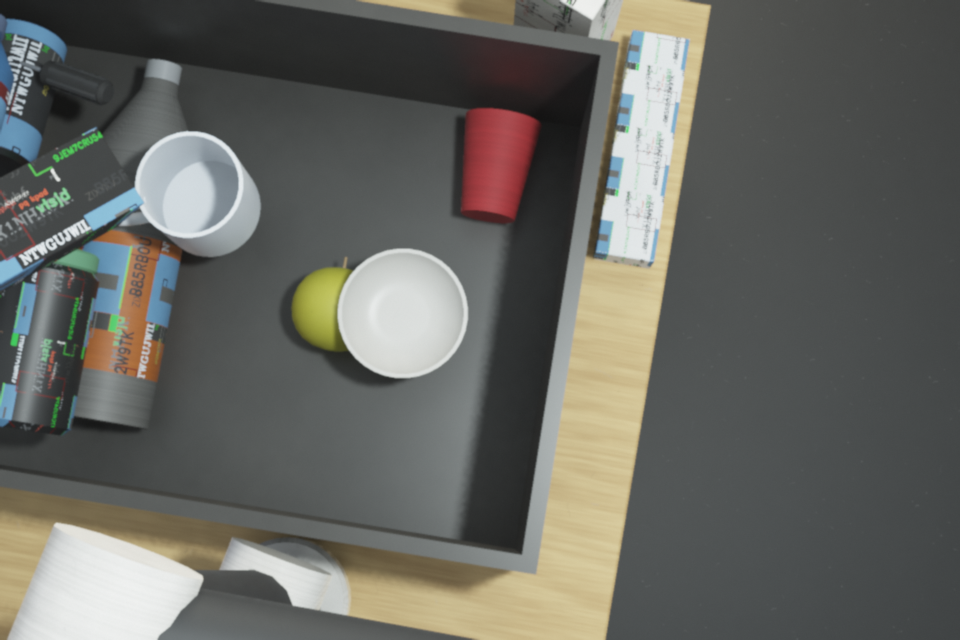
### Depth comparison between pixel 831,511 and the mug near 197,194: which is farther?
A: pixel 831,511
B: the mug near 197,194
A: pixel 831,511

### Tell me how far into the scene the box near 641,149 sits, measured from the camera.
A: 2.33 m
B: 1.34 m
B: 1.34 m

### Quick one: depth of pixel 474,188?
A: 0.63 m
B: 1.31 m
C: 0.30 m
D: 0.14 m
B: 1.31 m

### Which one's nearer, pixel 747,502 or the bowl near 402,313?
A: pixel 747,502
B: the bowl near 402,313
B: the bowl near 402,313

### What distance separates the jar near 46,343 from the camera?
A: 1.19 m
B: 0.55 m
A: 1.19 m

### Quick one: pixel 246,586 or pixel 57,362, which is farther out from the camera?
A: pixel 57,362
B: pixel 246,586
A: pixel 57,362

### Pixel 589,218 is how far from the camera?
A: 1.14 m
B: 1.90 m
A: 1.14 m

